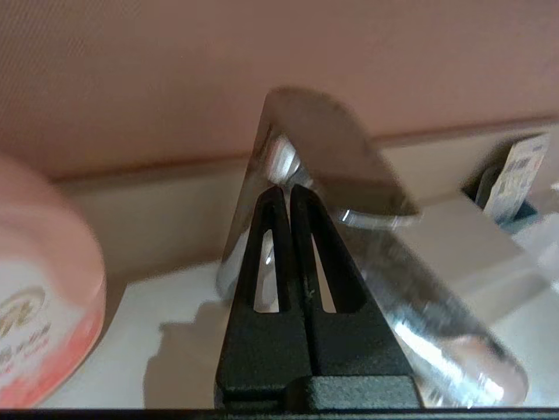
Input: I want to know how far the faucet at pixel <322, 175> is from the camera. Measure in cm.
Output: 13.0 cm, roughly.
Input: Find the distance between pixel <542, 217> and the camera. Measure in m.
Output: The depth is 0.541 m.
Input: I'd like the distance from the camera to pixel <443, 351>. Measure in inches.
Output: Its depth is about 5.5 in.
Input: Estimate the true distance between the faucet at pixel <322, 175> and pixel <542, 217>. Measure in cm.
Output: That's roughly 53.8 cm.
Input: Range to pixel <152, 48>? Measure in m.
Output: It's about 0.179 m away.
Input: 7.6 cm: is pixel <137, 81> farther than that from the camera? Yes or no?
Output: yes
